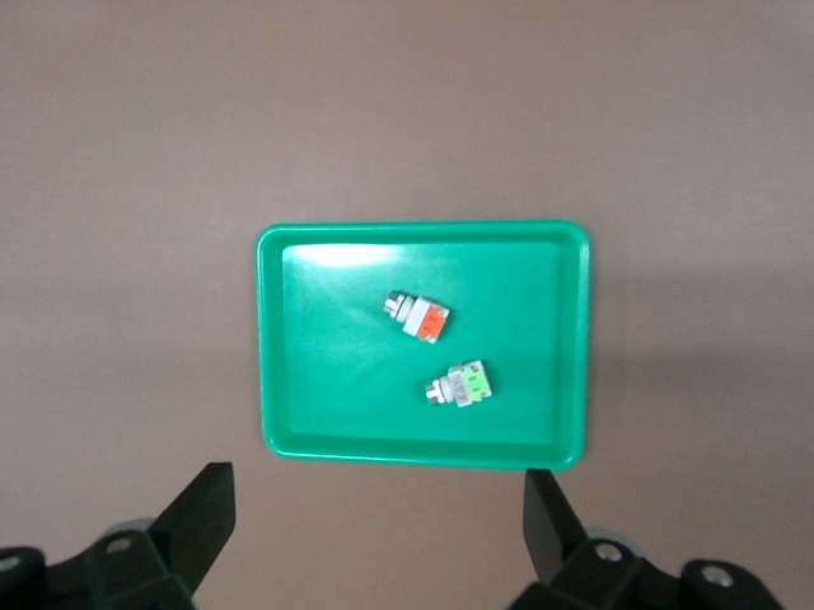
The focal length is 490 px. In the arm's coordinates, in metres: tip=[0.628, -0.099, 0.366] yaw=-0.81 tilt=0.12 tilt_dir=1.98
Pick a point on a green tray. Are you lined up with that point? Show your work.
Green tray: pixel (344, 375)
Going straight down, the gripper lands at: (440, 352)
Offset right in the picture ≈ -0.107 m
Offset up in the picture ≈ -0.025 m
Picture right, in the arm's axes = (cos(yaw), sin(yaw)) = (cos(-0.81), sin(-0.81)) = (0.689, -0.724)
Picture up, in the arm's axes = (-sin(yaw), cos(yaw)) = (0.724, 0.689)
Move = offset right × picture right + offset up × picture up = -0.107 × (0.689, -0.724) + (-0.025) × (0.724, 0.689) = (-0.092, 0.060) m
Target = tip + move = (0.628, -0.099) + (-0.092, 0.060) = (0.536, -0.039) m
Length of the move = √((-0.092)² + 0.060²) = 0.110 m
Lined up (within 0.02 m)? 0.110 ≥ 0.02, so no
